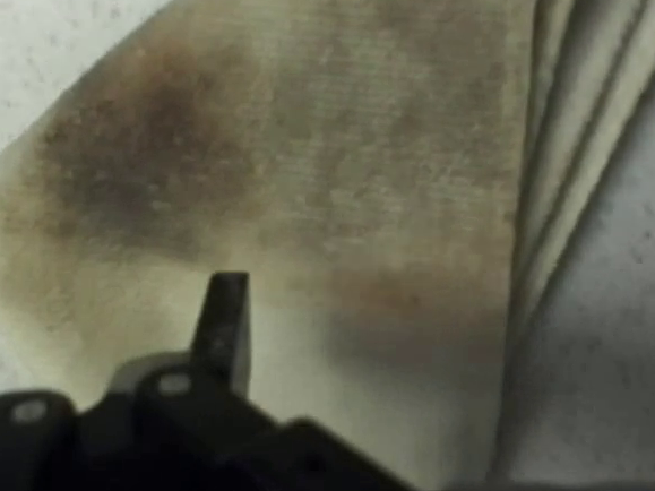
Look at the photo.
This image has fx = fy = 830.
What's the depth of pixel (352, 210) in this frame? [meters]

0.168

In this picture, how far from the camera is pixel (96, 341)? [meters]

0.186

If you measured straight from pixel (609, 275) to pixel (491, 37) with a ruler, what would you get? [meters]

0.056

